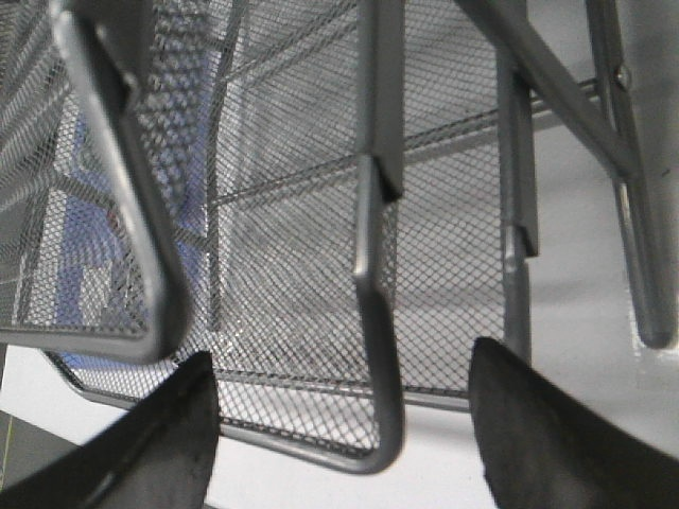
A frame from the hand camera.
300 mm: is the spot at (603, 345) farther than that from the camera? Answer yes or no.
No

1000 mm: is the spot at (14, 388) farther than that from the camera? Answer yes or no.
No

360 mm: is the spot at (429, 277) farther than that from the camera? Answer yes or no.
No

90 mm: is the spot at (658, 67) farther than that from the camera? Answer yes or no.
Yes

